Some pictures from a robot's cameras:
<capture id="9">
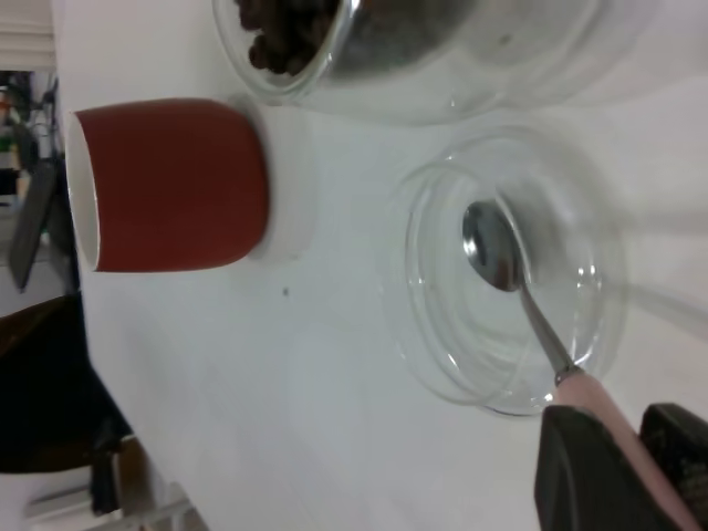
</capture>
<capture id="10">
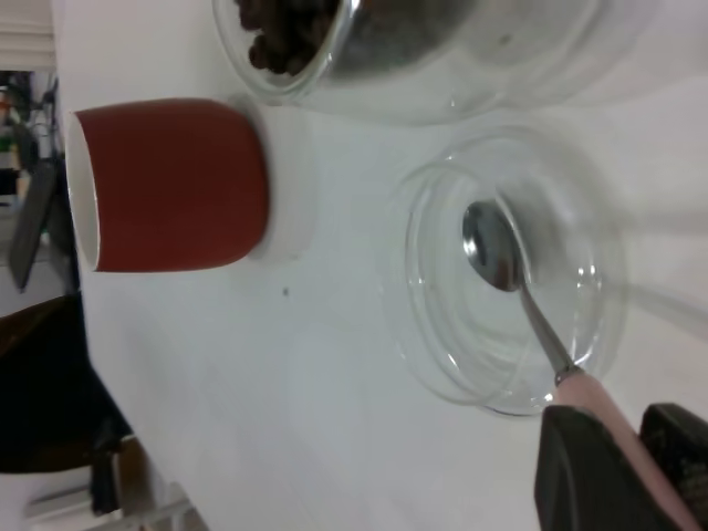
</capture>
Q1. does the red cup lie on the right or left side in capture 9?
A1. left

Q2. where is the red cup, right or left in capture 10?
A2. left

